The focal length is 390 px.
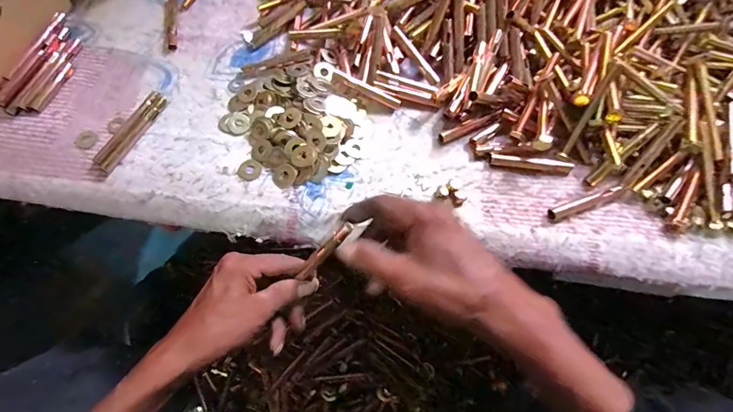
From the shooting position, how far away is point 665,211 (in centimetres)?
42.4

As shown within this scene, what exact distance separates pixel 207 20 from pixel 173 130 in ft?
0.526

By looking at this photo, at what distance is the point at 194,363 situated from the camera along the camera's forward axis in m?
0.297

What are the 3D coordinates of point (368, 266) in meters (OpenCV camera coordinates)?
(0.000, 0.045, 0.296)

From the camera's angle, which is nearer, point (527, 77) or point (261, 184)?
point (261, 184)

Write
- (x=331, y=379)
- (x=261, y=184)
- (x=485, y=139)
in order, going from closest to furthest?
(x=261, y=184) < (x=485, y=139) < (x=331, y=379)

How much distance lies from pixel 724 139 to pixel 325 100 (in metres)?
0.399

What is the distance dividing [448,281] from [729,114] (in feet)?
1.234

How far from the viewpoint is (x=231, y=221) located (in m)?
0.396

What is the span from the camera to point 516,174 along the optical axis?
44.0 cm

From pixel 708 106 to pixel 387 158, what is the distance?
321 mm

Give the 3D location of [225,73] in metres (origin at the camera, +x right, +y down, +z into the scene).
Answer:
(-0.172, -0.161, 0.453)

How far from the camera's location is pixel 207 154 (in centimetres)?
41.1

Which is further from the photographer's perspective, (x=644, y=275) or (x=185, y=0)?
(x=185, y=0)

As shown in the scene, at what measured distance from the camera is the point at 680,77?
1.427 ft

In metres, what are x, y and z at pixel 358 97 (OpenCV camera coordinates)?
(-0.010, -0.126, 0.447)

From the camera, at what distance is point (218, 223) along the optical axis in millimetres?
398

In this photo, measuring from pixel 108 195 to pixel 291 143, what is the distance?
200 mm

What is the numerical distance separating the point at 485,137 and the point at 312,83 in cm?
20.3

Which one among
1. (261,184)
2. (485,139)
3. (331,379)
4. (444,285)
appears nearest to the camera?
(444,285)

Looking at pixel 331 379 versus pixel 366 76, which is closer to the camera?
pixel 366 76

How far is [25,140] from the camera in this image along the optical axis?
15.12 inches

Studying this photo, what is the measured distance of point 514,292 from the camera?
10.94 inches
